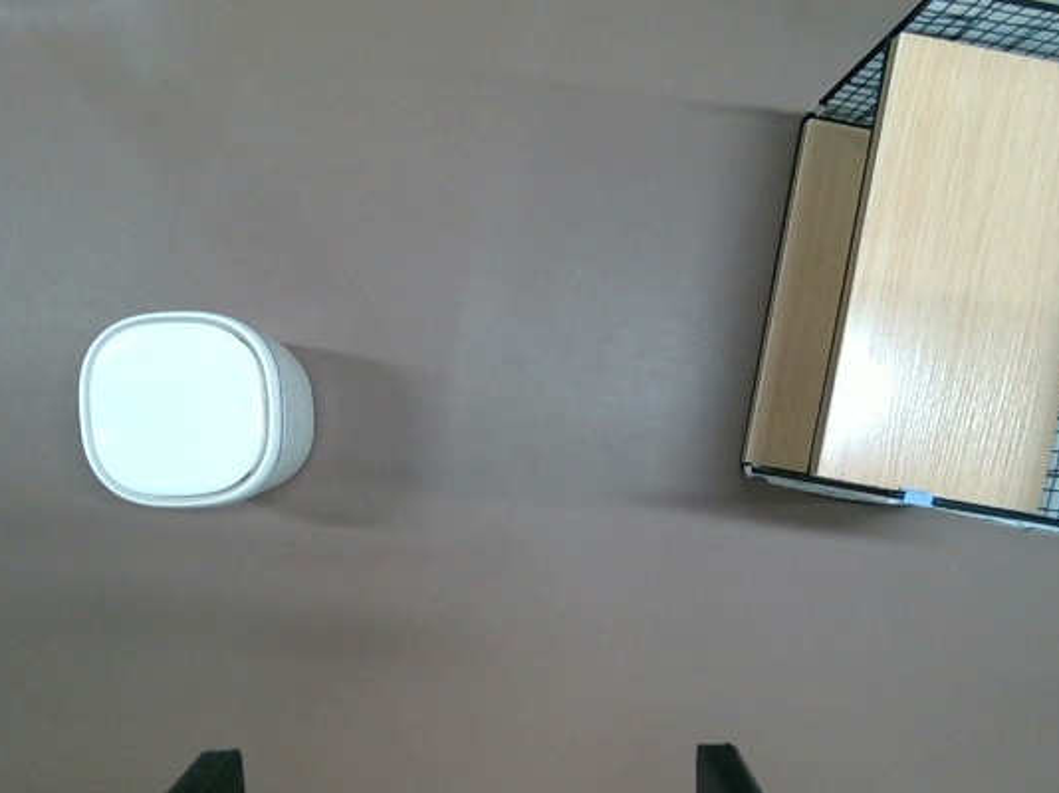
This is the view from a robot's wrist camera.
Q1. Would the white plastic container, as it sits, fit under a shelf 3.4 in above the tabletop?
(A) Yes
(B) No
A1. (B)

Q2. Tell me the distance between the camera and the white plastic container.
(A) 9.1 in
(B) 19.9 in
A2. (B)

